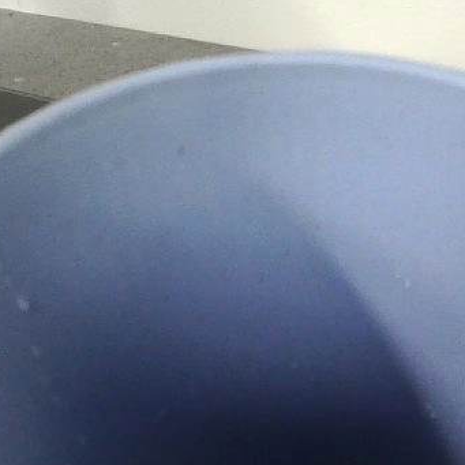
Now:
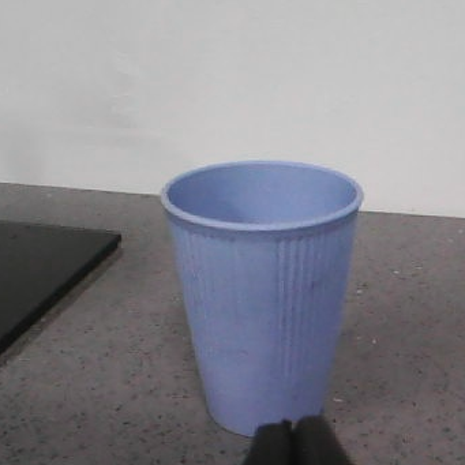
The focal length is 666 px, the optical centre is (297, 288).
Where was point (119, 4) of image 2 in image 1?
out of view
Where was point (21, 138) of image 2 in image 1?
out of view
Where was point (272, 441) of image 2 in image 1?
on the gripper
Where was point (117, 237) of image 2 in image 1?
hidden
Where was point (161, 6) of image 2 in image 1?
out of view
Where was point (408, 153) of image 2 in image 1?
out of view
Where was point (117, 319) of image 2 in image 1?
hidden
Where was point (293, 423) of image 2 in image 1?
out of view
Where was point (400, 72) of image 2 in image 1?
out of view
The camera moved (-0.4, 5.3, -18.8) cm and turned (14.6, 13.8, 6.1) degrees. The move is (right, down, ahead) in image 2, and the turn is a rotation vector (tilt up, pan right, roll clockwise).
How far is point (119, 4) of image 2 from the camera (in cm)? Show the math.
In image 1: out of view, so can't triangulate
Estimated depth ≈ 52.4 cm
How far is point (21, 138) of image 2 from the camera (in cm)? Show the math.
In image 1: out of view, so can't triangulate
Estimated depth ≈ 58.6 cm
